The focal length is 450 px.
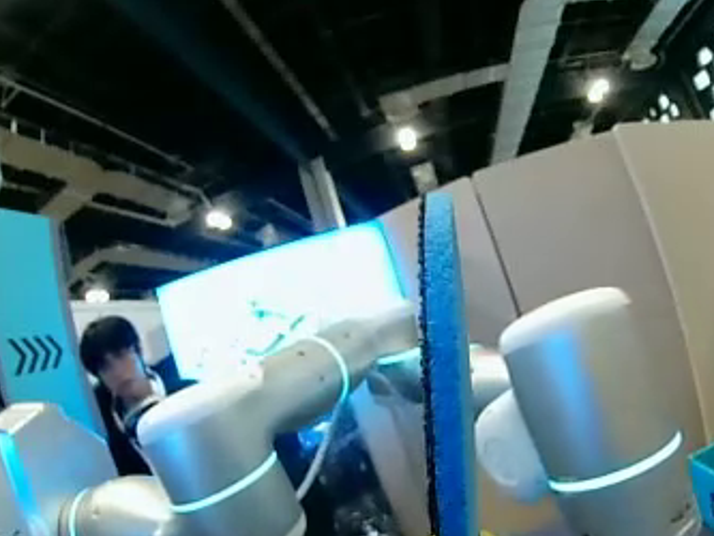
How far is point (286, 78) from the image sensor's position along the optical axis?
4622 millimetres

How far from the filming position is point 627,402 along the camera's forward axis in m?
0.22

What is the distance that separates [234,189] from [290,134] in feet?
4.02

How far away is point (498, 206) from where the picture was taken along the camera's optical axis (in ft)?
6.39

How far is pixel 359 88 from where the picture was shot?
5081mm

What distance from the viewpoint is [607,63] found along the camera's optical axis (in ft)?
16.25

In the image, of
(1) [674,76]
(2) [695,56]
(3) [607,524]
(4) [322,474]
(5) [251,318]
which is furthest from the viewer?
(1) [674,76]

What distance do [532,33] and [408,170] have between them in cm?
249.3

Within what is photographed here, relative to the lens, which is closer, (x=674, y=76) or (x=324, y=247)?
(x=324, y=247)

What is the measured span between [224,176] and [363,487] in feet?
14.62

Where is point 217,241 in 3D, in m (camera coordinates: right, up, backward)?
(-1.860, 0.414, -5.837)

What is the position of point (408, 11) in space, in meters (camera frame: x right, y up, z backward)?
(0.343, 2.630, -4.061)

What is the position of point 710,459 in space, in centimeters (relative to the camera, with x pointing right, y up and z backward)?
(65.2, -33.5, -59.1)

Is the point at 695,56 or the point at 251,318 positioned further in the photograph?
the point at 695,56

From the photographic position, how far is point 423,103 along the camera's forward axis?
543.5cm

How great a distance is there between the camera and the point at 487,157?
19.485 ft

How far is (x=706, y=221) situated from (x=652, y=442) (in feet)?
6.56

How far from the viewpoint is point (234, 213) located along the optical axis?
5824 mm

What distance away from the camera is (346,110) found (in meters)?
5.33

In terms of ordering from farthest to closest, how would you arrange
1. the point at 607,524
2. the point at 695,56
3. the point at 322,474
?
the point at 695,56 → the point at 322,474 → the point at 607,524

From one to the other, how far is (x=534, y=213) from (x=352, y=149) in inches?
160.96

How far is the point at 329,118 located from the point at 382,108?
0.66m
